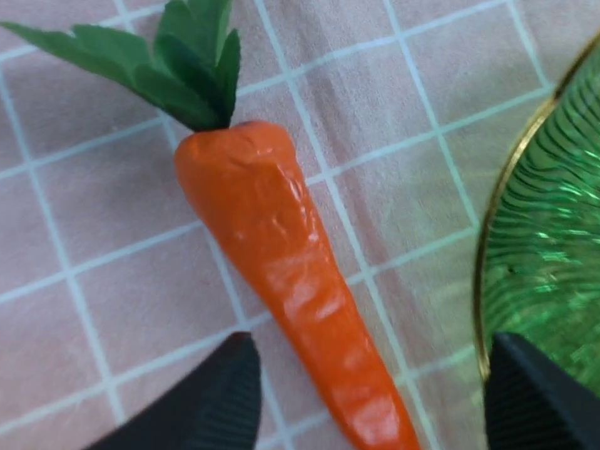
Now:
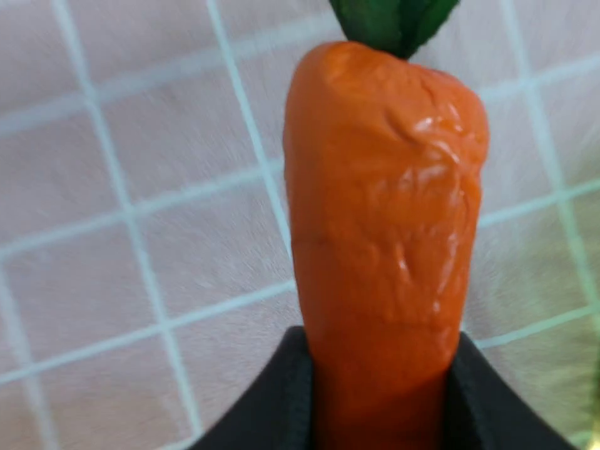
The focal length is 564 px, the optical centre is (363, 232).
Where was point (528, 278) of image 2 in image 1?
[415, 205]
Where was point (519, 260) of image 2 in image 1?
[406, 189]
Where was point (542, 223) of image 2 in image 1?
[423, 156]
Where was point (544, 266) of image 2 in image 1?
[428, 194]
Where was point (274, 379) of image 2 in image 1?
on the gripper
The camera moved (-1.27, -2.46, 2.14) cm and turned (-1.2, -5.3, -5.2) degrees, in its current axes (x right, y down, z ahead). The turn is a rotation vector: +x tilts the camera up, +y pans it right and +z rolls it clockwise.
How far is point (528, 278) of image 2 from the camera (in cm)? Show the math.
Match in image 1: (415, 205)
Lens distortion: small
Corrected for the turn = (415, 205) rotated by (1.2, 5.3, 5.2) degrees = (471, 200)
Shift in y = 200 − 278 = -78 px
Pixels from centre = 200 − 232 = -32 px
Depth = (focal length × move down − pixels from centre × move ahead) ÷ shift = (564 × (-2.46) − (-32) × 2.14) ÷ (-78) = (-1387.44 − (-68.48)) ÷ (-78) = -1318.96 ÷ (-78) = 16.9 cm
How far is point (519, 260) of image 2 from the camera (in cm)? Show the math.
Match in image 1: (406, 189)
Lens distortion: small
Corrected for the turn = (406, 189) rotated by (1.2, 5.3, 5.2) degrees = (463, 183)
Shift in y = 183 − 260 = -77 px
Pixels from centre = 183 − 232 = -49 px
Depth = (focal length × move down − pixels from centre × move ahead) ÷ shift = (564 × (-2.46) − (-49) × 2.14) ÷ (-77) = (-1387.44 − (-104.86)) ÷ (-77) = -1282.58 ÷ (-77) = 16.7 cm
